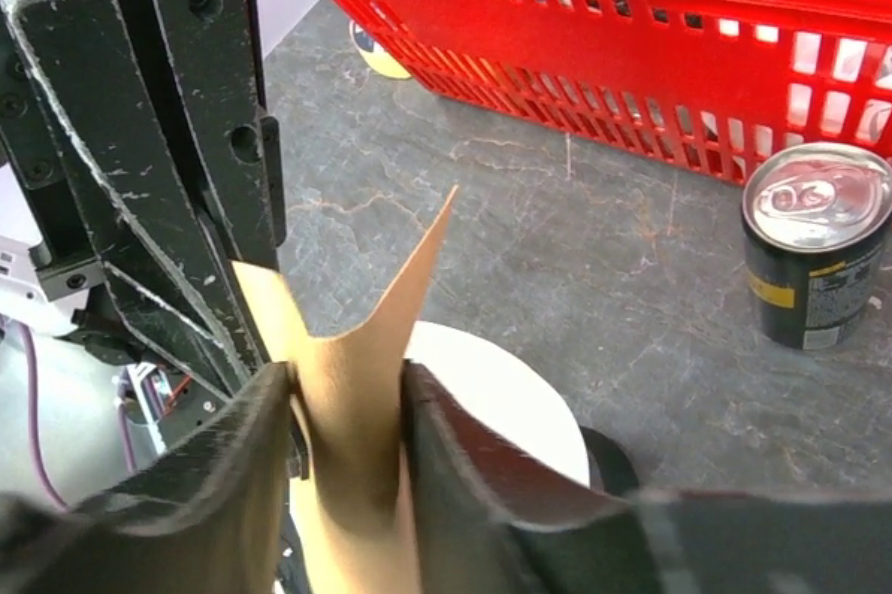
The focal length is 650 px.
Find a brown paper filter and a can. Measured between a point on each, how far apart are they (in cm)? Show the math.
Brown paper filter: pixel (353, 503), depth ≈ 13.3 cm
Can: pixel (819, 193), depth ≈ 27.7 cm
Gap in the image plane ≈ 22.1 cm
Depth gap = 27.7 - 13.3 = 14.4 cm
Straight-line distance = √(gap in the image plane² + depth gap²) = √(22.1² + 14.4²) = 26.4 cm
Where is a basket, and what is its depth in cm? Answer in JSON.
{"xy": [726, 55], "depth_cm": 29.0}
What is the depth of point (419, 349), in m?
0.26
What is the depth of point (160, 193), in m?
0.15
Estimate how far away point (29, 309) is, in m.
0.50
